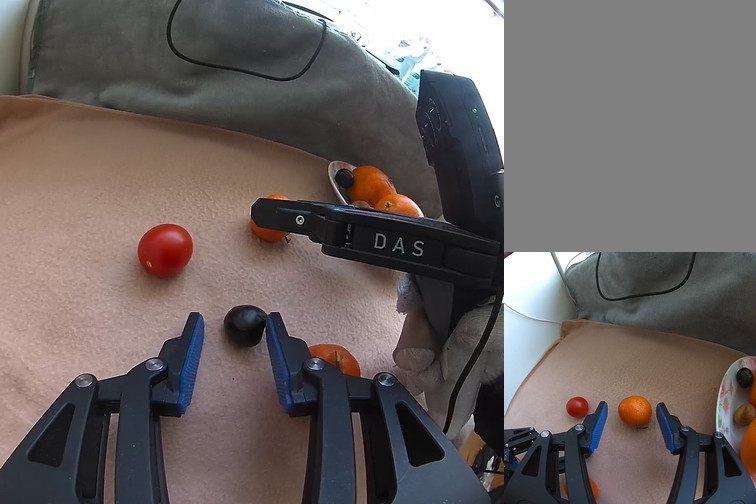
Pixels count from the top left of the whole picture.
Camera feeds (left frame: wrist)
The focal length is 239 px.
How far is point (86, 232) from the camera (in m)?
0.132
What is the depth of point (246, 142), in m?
0.265
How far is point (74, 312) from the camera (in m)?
0.102
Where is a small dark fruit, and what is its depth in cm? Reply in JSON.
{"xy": [245, 325], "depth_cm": 12.1}
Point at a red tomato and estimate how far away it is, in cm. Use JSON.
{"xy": [165, 250], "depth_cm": 12.5}
